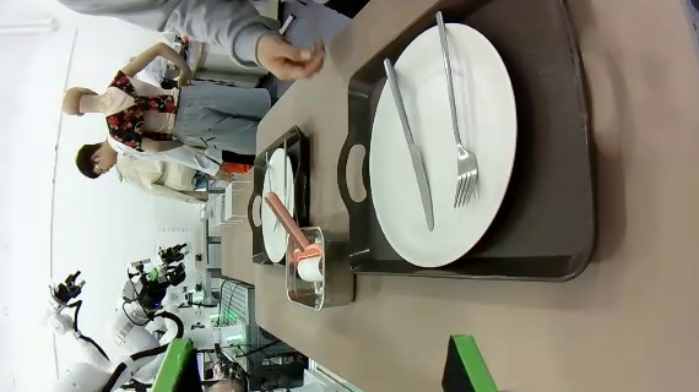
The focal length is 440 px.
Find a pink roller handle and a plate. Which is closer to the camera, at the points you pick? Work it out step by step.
Pink roller handle: pixel (271, 197), depth ≈ 71.5 cm
Plate: pixel (481, 79), depth ≈ 39.0 cm
Compare the depths: 39.0 < 71.5
Closer: plate
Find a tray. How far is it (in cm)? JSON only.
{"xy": [538, 238], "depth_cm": 34.5}
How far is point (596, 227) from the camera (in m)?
0.279
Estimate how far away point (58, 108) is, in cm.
418.8
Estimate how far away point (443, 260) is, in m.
0.432
